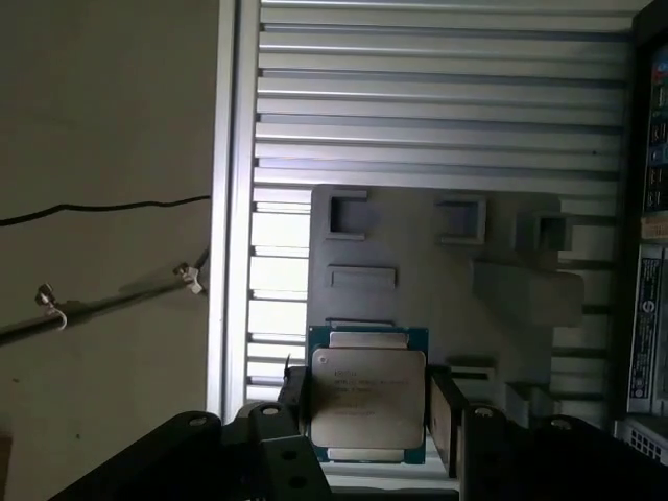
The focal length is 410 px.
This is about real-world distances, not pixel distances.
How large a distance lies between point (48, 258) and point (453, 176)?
50.63 inches

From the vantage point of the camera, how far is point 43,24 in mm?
1203

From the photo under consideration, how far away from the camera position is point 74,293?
3.999 ft

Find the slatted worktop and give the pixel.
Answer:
[418,85]

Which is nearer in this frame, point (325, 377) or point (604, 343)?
point (325, 377)

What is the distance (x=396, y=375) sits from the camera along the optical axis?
0.154m

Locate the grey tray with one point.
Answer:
[418,262]

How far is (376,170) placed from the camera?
366mm

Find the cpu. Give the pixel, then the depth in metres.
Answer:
(367,395), 0.154 metres

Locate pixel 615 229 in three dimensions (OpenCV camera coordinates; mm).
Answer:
(247, -23, 360)

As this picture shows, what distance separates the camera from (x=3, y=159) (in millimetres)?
1212

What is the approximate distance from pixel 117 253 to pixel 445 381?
1.263 meters

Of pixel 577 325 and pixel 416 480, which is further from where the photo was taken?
pixel 416 480

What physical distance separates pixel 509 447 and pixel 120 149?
1.340m

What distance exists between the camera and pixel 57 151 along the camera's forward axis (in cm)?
120.7

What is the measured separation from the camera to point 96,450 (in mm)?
1245

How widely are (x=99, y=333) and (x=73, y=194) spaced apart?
16.49 inches

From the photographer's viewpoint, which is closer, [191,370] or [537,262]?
[537,262]

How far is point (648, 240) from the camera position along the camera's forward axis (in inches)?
13.12

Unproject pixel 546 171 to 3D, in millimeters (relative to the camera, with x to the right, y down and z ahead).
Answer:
(186, -74, 360)
